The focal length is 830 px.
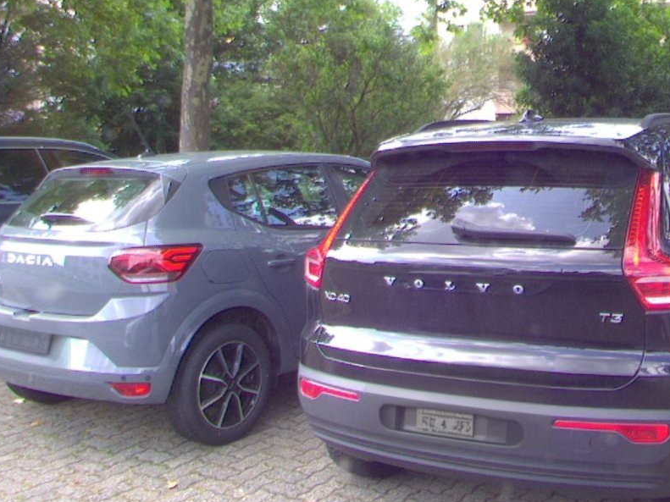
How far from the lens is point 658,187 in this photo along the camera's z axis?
288cm

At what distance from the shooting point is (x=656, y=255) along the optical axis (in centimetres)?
272

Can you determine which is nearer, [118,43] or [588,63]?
[588,63]

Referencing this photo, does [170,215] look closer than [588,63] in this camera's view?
Yes

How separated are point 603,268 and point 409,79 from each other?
19057 millimetres

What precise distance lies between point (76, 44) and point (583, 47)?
16336 mm

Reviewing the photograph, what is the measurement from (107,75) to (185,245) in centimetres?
2573

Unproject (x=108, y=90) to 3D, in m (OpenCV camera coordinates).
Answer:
(-7.58, -5.33, 29.53)

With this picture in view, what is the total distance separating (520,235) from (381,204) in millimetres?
619

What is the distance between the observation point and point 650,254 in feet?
8.91

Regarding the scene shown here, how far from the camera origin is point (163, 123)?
35.6m

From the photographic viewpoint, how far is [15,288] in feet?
15.6

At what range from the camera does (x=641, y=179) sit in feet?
9.55

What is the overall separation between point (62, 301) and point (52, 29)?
26.7m

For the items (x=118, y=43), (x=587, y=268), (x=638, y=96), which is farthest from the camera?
(x=118, y=43)

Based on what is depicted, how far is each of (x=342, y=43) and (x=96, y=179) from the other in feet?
108

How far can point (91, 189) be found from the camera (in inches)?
213

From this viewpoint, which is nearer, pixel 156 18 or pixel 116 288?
pixel 116 288

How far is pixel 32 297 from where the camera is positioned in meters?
4.70

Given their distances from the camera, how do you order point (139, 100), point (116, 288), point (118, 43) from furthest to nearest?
point (139, 100), point (118, 43), point (116, 288)

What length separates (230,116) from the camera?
3482 centimetres

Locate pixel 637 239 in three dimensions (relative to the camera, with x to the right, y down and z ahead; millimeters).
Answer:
(1002, -33, 2656)

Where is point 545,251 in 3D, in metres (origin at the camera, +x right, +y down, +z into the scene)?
(0.71, 0.00, 2.74)
